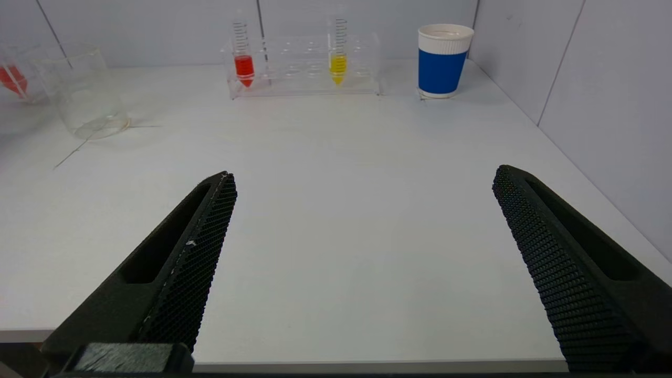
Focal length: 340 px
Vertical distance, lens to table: 21.3 cm
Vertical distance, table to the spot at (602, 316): 14.6 cm
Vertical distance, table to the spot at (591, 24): 12.8 cm
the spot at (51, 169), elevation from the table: 0.0 cm
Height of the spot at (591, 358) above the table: 13.7 cm
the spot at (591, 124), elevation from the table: 4.8 cm
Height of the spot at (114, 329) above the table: 15.3 cm
